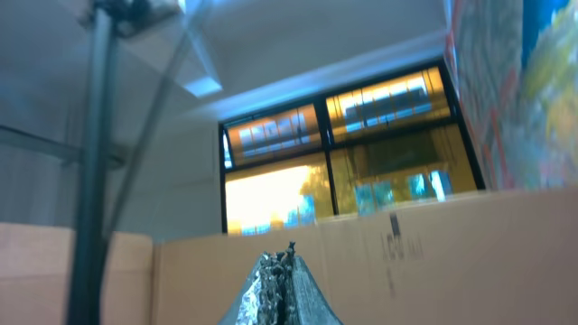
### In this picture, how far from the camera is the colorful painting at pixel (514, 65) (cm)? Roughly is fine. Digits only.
135

